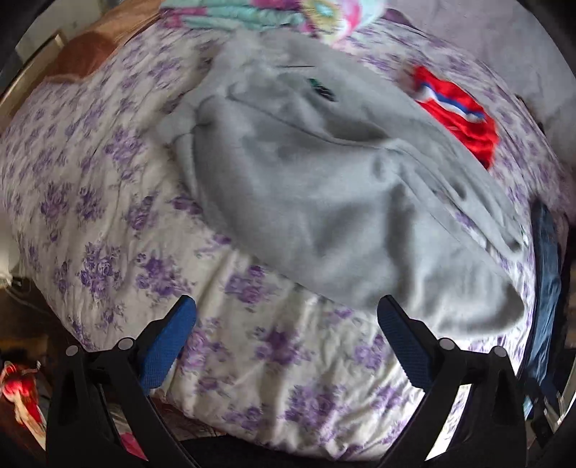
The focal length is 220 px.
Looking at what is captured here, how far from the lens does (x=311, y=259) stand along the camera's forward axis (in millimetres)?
194

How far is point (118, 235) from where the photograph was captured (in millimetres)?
194

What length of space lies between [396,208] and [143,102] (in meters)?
0.376

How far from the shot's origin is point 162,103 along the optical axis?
0.236m

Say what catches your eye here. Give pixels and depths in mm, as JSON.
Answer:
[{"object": "pants", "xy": [324, 202], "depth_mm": 215}]

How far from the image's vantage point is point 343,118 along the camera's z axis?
0.837 feet

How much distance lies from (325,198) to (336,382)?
19.6cm

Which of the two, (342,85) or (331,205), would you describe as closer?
(331,205)

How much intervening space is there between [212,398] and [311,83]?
0.402 metres

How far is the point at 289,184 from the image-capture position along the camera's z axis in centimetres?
20.7

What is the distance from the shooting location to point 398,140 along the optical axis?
0.710 ft

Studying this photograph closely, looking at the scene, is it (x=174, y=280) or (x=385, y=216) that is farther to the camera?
(x=385, y=216)

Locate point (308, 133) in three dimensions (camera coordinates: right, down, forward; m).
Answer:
(0.023, -0.107, 0.211)

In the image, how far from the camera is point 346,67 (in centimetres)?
25.3

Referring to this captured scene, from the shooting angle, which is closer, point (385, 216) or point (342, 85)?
point (385, 216)

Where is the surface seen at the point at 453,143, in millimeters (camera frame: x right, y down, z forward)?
(281, -157, 268)

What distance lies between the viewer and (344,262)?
0.202 metres

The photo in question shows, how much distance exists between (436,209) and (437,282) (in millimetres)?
97
